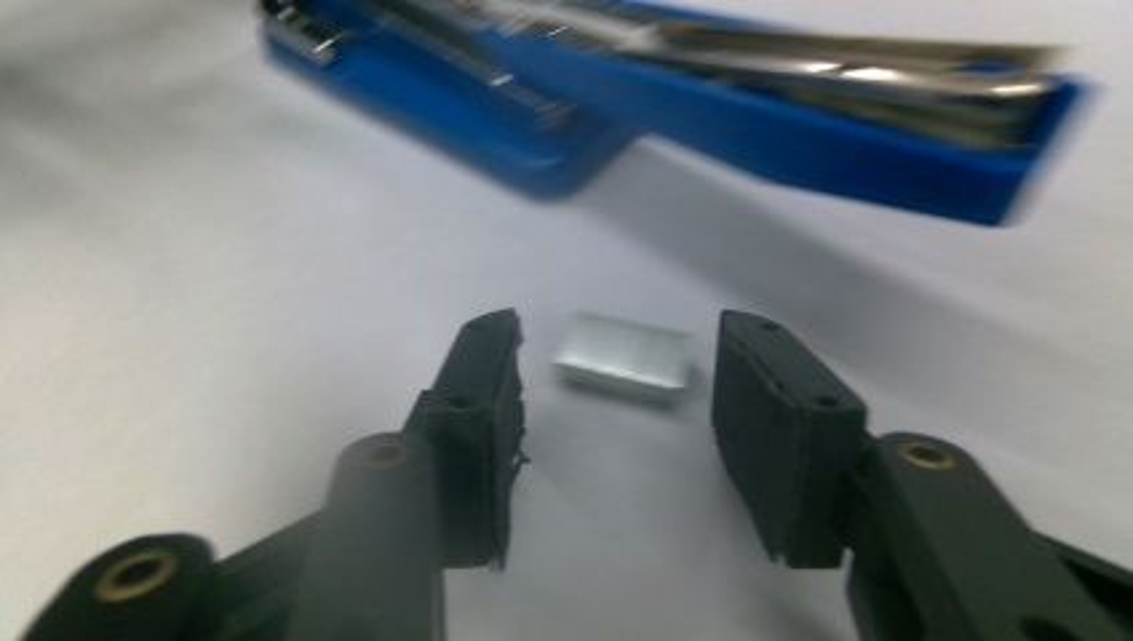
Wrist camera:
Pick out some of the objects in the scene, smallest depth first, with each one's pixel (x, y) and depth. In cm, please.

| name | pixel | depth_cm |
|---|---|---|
| silver metal block | [605, 353] | 11.8 |
| blue stapler | [535, 94] | 13.7 |

